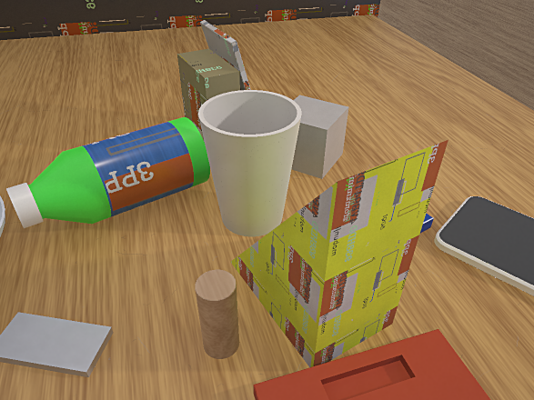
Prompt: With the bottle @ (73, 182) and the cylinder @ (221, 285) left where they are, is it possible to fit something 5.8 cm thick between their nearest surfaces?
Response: Yes.

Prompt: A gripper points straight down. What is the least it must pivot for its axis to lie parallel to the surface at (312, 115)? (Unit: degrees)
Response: 90

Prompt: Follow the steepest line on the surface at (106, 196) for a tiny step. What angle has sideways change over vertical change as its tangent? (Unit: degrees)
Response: 8

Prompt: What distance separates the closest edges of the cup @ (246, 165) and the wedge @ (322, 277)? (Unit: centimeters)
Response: 1.1

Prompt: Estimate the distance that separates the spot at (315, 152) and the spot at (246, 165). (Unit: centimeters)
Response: 11.4

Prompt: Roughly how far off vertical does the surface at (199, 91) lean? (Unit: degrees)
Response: 0

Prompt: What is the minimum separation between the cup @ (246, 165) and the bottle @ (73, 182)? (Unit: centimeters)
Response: 1.8

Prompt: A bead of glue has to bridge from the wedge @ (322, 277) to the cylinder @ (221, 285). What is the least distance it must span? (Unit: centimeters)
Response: 2.5

